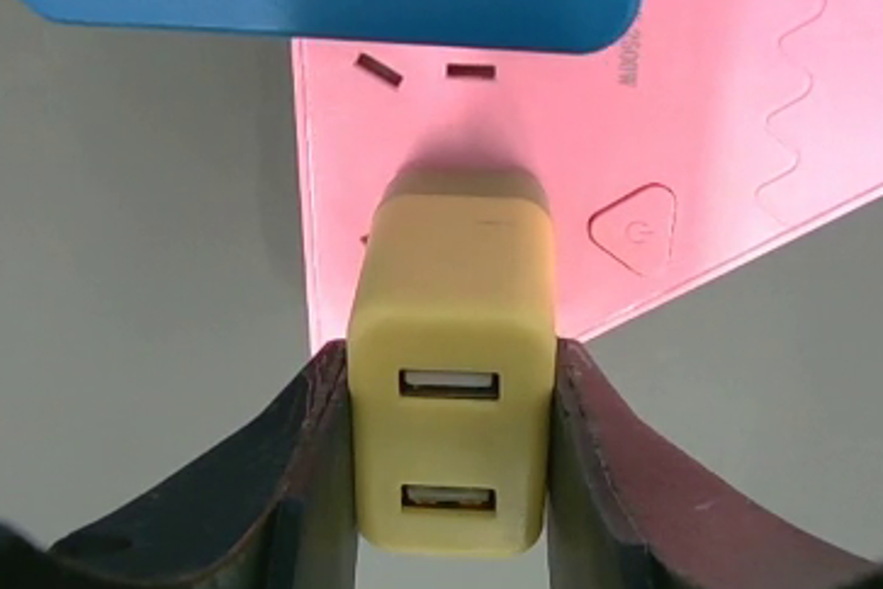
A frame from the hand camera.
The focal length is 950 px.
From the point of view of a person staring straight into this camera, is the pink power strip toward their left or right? left
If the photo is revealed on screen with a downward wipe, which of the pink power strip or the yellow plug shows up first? the pink power strip
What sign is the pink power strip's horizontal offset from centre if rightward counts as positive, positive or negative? positive
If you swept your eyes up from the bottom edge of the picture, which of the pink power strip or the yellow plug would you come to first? the yellow plug
